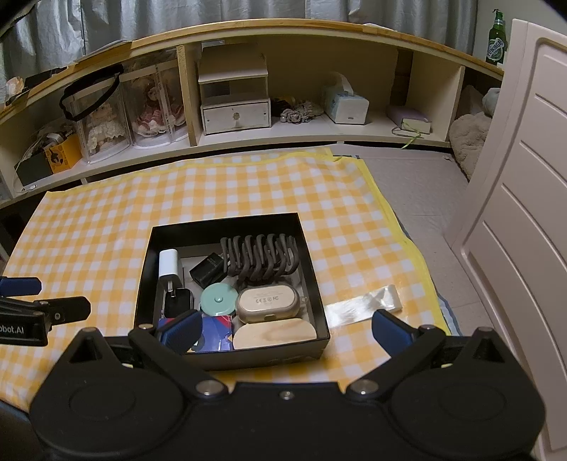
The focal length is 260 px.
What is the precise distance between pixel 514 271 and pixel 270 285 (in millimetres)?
338

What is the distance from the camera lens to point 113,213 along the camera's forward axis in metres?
0.411

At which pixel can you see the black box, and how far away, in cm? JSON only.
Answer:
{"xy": [226, 356], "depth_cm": 22.7}

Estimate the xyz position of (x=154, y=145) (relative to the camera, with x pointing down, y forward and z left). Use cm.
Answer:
(-26.0, 57.9, 34.3)

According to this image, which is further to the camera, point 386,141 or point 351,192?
point 386,141

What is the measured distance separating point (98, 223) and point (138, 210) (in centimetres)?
8.8

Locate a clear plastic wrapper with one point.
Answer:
(363,306)

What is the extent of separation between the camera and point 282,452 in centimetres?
3.8

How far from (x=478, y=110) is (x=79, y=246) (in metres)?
1.122

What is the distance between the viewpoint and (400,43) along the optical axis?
425 millimetres

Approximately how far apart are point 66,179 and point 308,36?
79.3 cm

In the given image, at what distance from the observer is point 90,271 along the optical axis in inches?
13.09

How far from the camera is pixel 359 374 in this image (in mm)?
264

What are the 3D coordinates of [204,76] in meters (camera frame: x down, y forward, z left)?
(-0.384, 0.486, 0.190)

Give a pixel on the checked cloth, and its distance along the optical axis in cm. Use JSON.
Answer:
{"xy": [106, 220], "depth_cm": 40.2}

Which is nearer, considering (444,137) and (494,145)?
(494,145)

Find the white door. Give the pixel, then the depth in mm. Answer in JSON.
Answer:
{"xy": [513, 213], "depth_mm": 264}

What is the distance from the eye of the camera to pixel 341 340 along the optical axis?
0.960ft

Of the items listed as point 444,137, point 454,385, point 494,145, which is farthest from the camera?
point 444,137

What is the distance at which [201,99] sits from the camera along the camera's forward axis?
1.866ft

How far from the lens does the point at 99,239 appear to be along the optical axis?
1.233ft
